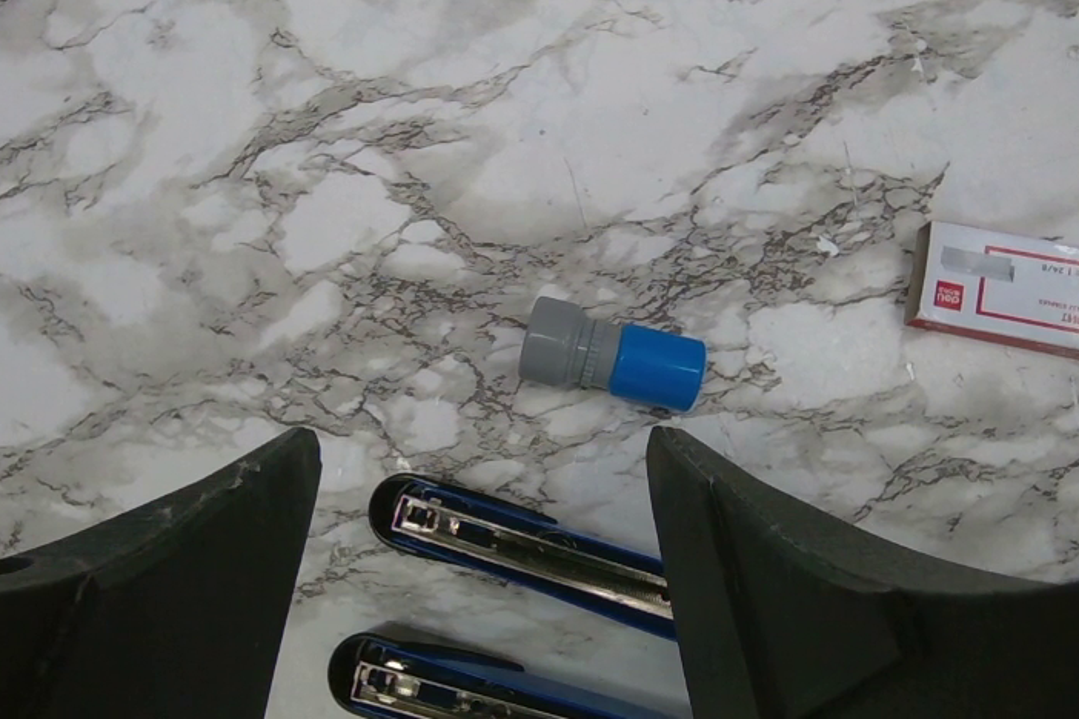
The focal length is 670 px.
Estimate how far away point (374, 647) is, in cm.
22.9
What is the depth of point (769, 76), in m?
0.276
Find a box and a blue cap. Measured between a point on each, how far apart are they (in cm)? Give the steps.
Box: pixel (1016, 289), depth ≈ 24.1 cm
Blue cap: pixel (658, 367), depth ≈ 23.8 cm
Offset in the image plane ≈ 13.5 cm
Depth offset = 24.1 − 23.8 = 0.3 cm
Distance = √(offset in the image plane² + depth offset²) = √(13.5² + 0.3²) = 13.5 cm
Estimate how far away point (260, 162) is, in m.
0.296
